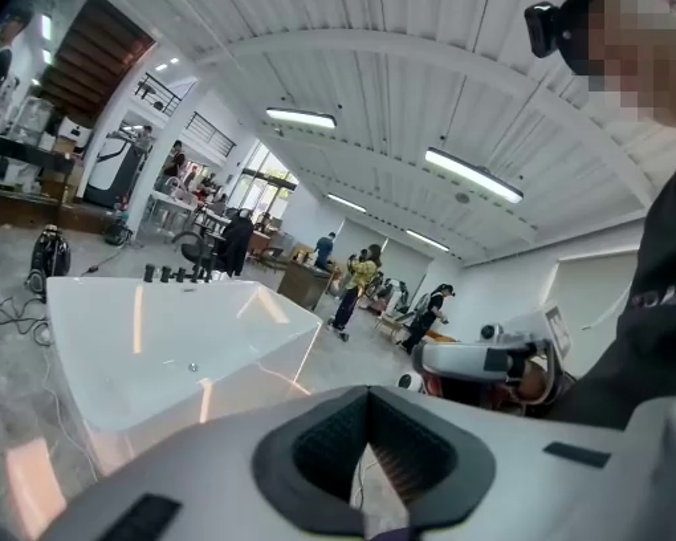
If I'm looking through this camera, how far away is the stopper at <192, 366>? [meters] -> 1.002 m
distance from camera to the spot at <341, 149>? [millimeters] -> 3026 mm
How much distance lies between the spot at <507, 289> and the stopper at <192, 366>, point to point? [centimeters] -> 410.4 cm
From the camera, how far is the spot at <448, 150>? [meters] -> 2.004 m
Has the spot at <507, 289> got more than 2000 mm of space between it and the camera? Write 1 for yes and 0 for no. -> 1
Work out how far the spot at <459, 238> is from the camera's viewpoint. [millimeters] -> 4128 mm
